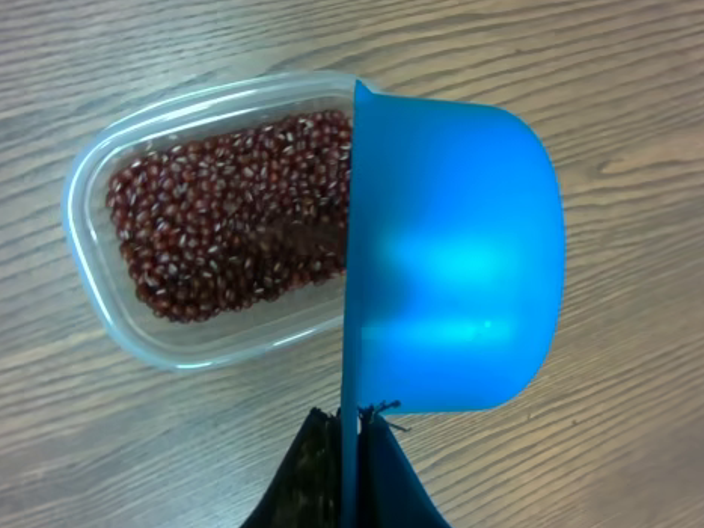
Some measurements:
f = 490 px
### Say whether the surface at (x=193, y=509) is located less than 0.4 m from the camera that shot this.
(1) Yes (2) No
1

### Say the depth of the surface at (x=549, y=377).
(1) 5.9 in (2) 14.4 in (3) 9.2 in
2

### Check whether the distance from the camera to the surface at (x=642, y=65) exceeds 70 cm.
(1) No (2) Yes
1

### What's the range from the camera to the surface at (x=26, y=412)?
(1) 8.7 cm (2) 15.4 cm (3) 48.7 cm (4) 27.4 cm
4

